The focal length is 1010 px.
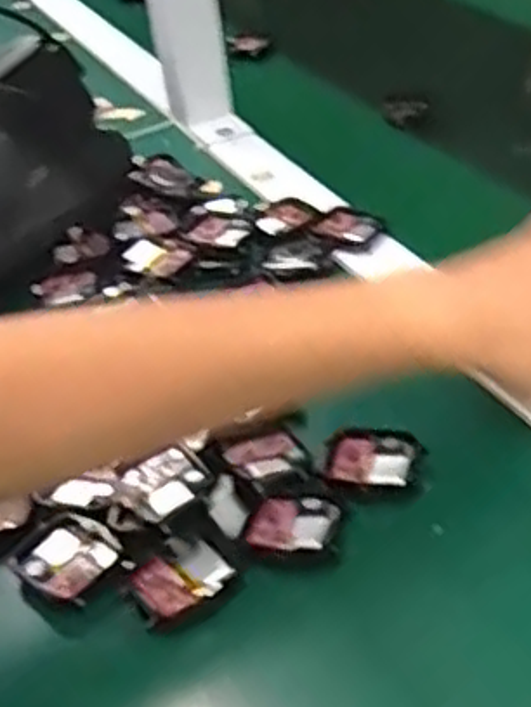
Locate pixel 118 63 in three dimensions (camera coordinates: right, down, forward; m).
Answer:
(-0.213, -0.426, 1.473)

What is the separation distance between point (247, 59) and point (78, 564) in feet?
2.009

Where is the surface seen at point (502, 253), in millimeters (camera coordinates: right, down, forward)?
(115, -49, 481)

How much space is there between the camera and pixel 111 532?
0.461m

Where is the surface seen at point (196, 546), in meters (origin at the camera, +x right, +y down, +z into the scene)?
(-0.029, 0.084, 0.445)

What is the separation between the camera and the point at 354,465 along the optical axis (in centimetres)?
47.2

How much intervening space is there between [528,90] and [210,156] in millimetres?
994

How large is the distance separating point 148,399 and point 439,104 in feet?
4.577

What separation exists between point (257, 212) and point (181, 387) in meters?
0.281

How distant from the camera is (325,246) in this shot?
623mm

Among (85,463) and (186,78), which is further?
(186,78)

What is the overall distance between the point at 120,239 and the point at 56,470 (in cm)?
27.1

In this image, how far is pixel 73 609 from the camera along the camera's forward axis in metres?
0.438

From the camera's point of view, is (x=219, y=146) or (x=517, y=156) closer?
(x=219, y=146)

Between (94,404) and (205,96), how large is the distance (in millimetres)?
464

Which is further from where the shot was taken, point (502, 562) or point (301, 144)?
point (301, 144)

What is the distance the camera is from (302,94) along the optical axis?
0.964 metres

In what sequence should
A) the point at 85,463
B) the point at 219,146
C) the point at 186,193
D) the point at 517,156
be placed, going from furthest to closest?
the point at 517,156, the point at 219,146, the point at 186,193, the point at 85,463

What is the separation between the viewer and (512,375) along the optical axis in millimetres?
443

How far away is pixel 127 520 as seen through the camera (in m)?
0.465

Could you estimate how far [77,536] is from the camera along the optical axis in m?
0.463

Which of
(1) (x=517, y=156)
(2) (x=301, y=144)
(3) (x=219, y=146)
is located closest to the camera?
(3) (x=219, y=146)

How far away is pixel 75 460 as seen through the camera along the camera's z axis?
0.408m
